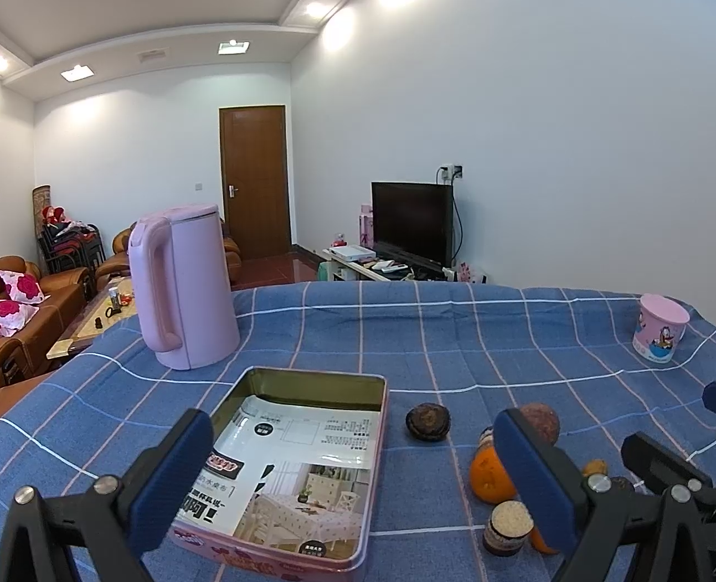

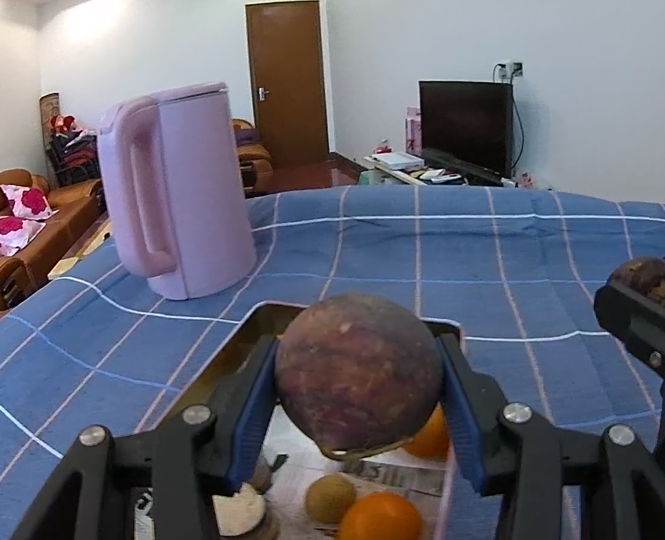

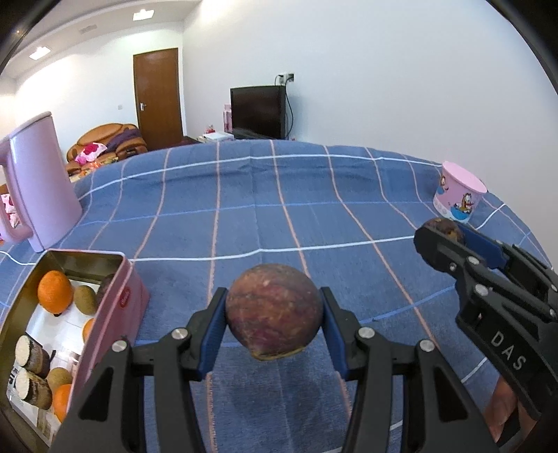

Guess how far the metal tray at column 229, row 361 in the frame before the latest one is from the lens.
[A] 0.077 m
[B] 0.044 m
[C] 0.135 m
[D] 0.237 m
D
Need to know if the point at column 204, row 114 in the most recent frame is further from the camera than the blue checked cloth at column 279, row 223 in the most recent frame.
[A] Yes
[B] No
A
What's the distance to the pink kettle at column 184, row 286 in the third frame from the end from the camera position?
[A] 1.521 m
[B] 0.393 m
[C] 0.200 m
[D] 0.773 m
B
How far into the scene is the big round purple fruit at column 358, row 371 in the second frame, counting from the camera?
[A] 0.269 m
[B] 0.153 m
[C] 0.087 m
C
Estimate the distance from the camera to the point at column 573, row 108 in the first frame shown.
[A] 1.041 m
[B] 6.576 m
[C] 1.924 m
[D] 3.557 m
A
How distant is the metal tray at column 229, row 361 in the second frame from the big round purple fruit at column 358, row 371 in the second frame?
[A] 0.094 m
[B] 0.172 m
B
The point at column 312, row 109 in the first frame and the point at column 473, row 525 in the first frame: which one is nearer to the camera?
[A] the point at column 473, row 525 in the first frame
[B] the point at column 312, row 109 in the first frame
A
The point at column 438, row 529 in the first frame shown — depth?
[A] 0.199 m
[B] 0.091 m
A
